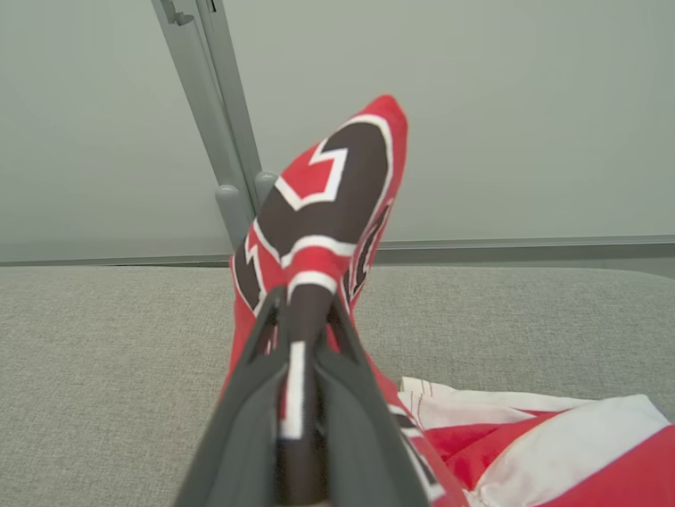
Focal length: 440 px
From the camera's point of view, is the garment at pixel 330,202 or pixel 8,472 farther away?
Pixel 8,472.

Would you say pixel 91,144 sits under 100 cm away from the camera?
Yes.

Guess how far pixel 642,223 is from the lens. Give it in centimetres. Round it.
69 cm.

Check which of pixel 27,435 and pixel 480,59 is farther from the camera.
Pixel 480,59.

What's the distance from my viewpoint to pixel 605,118? Give it in centimetres. Round it.
55 cm.

